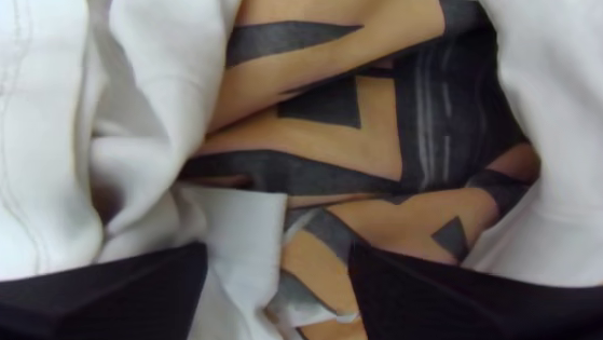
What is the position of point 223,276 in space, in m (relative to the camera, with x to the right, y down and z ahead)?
(-0.025, 0.035, 0.116)

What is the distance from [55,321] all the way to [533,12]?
0.16m

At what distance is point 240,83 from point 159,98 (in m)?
0.03

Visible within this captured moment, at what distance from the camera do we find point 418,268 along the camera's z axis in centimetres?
7.5

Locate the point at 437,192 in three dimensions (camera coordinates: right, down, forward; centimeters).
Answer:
(4.9, 0.8, 12.7)

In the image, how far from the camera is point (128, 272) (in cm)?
6.8

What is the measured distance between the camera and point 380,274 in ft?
0.29

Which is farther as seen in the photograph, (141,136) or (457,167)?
(457,167)

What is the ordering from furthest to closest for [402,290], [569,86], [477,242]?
[477,242], [569,86], [402,290]

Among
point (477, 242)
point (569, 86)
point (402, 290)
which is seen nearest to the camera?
point (402, 290)

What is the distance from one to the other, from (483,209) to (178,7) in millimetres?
122

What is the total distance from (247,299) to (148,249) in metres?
0.04

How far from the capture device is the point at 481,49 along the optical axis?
14.3 centimetres

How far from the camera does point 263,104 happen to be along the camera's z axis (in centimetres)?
11.9

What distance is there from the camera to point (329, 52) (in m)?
0.12

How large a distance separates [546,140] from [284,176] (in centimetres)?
8.9

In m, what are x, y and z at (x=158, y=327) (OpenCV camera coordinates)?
(-0.031, 0.035, 0.073)

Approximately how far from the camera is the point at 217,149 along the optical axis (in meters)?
0.12

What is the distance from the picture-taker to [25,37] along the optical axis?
8.2 centimetres

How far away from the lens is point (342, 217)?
0.399 ft

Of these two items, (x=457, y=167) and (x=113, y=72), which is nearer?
(x=113, y=72)

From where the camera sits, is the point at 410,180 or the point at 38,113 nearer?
the point at 38,113

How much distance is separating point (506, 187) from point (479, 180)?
0.038 feet
